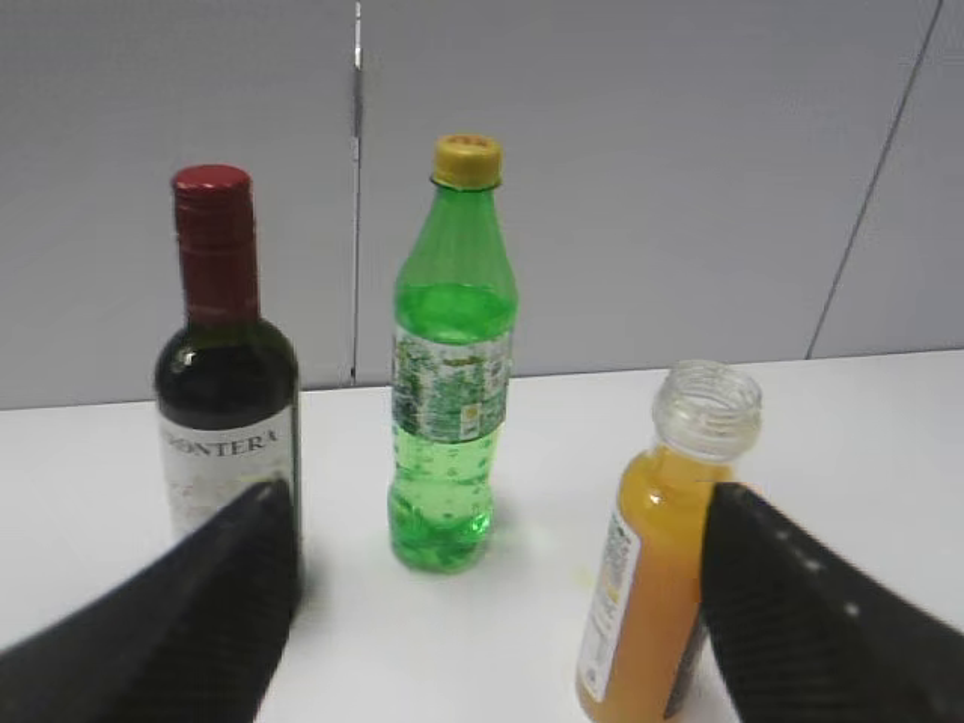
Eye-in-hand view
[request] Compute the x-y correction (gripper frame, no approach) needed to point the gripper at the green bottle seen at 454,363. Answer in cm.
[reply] Left 1.9 centimeters, then down 6.4 centimeters
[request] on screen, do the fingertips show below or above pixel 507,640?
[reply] Above
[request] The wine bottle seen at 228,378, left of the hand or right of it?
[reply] Left
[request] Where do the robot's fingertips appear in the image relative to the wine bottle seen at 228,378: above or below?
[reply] Below
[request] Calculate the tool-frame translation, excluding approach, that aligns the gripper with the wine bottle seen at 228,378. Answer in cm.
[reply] Left 11.6 centimeters, then down 5.7 centimeters
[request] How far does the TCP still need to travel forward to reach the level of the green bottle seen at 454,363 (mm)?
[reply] 232 millimeters
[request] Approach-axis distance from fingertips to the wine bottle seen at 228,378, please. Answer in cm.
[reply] 19.6 centimeters
